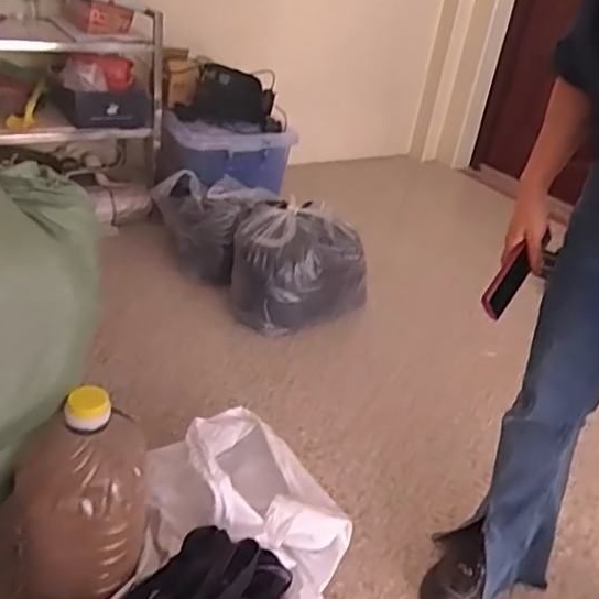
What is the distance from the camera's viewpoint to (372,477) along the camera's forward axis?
1366 millimetres

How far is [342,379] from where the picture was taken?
1.631 metres

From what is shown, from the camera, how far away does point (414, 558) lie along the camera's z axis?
121.4 cm

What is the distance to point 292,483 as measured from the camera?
1290mm

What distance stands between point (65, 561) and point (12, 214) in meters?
0.516

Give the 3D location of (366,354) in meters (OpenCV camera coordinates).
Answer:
(0.179, 0.145, 1.715)

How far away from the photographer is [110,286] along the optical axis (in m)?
1.789

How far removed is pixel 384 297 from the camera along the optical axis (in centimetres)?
197.8

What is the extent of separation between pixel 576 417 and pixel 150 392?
3.027 ft

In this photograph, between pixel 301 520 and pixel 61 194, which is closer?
pixel 61 194

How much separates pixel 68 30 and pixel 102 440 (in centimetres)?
146.2

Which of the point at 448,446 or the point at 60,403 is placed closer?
the point at 60,403

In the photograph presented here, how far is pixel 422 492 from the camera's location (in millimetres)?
1355

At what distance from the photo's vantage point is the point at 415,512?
4.279 ft

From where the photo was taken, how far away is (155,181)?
2.041m

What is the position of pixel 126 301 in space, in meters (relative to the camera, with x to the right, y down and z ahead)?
(-0.491, 0.002, 1.771)

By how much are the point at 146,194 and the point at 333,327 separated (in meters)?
0.791

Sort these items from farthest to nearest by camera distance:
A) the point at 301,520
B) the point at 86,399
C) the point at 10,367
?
the point at 301,520
the point at 86,399
the point at 10,367

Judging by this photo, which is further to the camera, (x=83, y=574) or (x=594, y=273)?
(x=83, y=574)

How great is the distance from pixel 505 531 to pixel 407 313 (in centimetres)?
85.7

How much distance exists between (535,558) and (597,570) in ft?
0.518

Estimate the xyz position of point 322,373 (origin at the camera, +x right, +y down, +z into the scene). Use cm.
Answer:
(5.7, 19.1, 165.1)

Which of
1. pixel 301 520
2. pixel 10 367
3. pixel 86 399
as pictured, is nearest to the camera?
pixel 10 367
